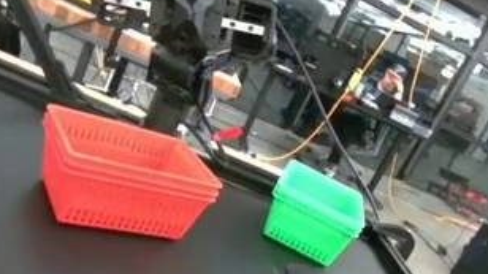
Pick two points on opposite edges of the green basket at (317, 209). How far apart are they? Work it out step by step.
Real span ≈ 11.1 cm
Edges: (273, 195), (357, 236)
Span in pixels = √((357 - 273)² + (236 - 195)²) = 93 px
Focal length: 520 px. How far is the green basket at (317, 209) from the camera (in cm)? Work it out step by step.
Depth = focal length · real span / span in pixels = 520 · 11.1 / 93 = 62.1 cm
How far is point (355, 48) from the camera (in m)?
4.492
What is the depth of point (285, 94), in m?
4.659
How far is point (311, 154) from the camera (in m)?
4.633
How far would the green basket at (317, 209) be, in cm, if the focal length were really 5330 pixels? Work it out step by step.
Depth = focal length · real span / span in pixels = 5330 · 11.1 / 93 = 636.2 cm
